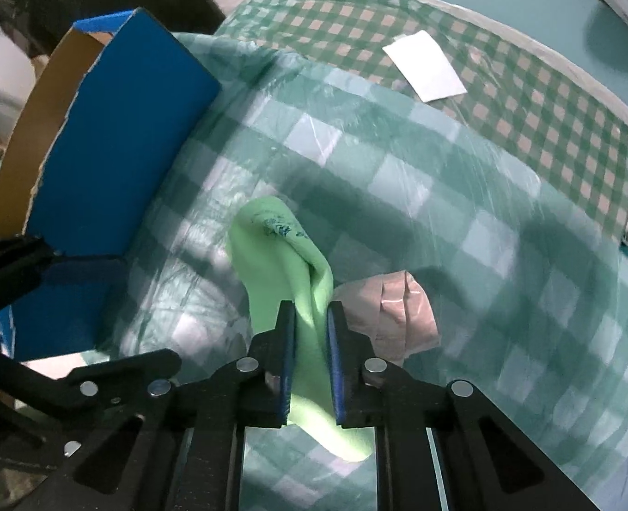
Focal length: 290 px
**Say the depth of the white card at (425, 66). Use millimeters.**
468 mm

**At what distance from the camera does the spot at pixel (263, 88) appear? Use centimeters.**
19.8 cm

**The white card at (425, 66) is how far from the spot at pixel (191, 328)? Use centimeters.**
61.6 cm

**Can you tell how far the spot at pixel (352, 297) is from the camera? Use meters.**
0.127 m

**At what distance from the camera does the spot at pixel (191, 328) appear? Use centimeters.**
20.4 cm

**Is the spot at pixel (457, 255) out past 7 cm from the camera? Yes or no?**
yes

